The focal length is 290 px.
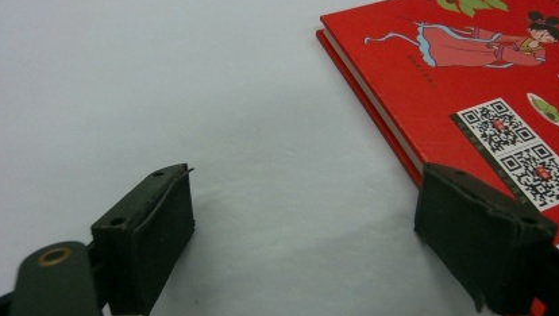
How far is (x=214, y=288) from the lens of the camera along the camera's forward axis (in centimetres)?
9.2

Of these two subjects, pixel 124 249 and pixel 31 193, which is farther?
pixel 31 193

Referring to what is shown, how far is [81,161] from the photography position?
0.373 feet

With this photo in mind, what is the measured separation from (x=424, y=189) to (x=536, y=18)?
0.121 metres

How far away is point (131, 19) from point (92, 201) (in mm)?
102

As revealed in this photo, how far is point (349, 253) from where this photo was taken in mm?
97

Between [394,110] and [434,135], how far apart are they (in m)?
0.017

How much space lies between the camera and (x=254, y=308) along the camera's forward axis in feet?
0.293

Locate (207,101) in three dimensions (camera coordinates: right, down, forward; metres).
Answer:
(-0.031, -0.024, 0.128)

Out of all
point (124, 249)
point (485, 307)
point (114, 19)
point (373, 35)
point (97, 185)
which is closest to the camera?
point (124, 249)

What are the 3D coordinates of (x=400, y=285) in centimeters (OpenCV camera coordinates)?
(3.8, 4.0, 9.2)

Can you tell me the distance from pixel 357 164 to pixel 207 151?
0.193 ft

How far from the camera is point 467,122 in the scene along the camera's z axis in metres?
0.107

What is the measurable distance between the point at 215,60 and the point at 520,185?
0.131 metres

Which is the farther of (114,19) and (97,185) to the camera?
(114,19)

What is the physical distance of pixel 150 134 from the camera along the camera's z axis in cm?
12.0

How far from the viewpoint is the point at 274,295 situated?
9.1 cm

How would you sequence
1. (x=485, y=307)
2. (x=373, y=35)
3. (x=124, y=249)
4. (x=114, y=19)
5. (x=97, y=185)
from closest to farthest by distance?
(x=124, y=249) < (x=485, y=307) < (x=97, y=185) < (x=373, y=35) < (x=114, y=19)

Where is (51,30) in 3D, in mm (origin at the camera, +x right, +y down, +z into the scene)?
(-116, -65, 149)

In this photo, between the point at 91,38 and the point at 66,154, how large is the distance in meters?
0.068

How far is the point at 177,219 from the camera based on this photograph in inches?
3.13

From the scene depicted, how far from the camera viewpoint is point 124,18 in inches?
6.08
